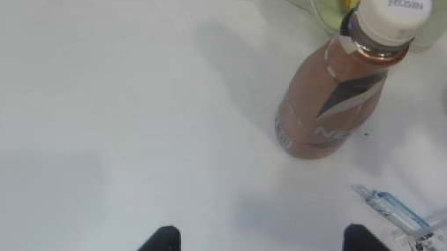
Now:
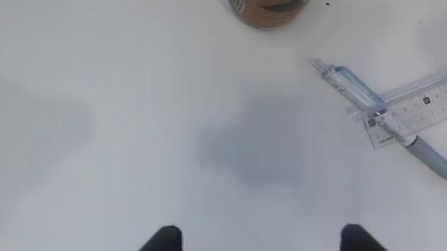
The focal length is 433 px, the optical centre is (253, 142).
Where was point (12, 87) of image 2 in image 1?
[90, 222]
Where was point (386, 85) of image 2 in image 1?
[429, 208]
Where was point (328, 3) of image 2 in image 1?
[366, 134]
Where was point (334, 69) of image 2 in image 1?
[377, 195]
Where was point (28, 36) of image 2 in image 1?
[106, 176]
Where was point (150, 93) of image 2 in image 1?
[208, 222]
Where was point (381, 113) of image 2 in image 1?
[427, 237]
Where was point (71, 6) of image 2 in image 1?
[143, 149]
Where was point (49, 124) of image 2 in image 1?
out of view
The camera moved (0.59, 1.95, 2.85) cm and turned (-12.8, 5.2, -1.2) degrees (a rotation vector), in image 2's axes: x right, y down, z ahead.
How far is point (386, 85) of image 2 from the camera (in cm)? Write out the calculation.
Match in image 1: (429, 208)
Lens distortion: small
Without the rotation = (429, 208) rotated by (12.8, -5.2, 1.2) degrees = (383, 113)
Shift in y = 113 - 85 = 28 px
Pixels from centre = 113 - 142 = -29 px
Depth = (focal length * move down - pixels from centre * move ahead) / shift = (433 * 1.95 - (-29) * 2.85) / 28 = (844.35 - (-82.65)) / 28 = 927 / 28 = 33.1 cm
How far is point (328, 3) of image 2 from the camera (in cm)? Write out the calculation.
Match in image 1: (366, 134)
Lens distortion: small
Without the rotation = (366, 134) rotated by (12.8, -5.2, 1.2) degrees = (329, 38)
Shift in y = 38 - 3 = 35 px
Pixels from centre = 38 - 142 = -104 px
Depth = (focal length * move down - pixels from centre * move ahead) / shift = (433 * 1.95 - (-104) * 2.85) / 35 = (844.35 - (-296.4)) / 35 = 1140.75 / 35 = 32.6 cm
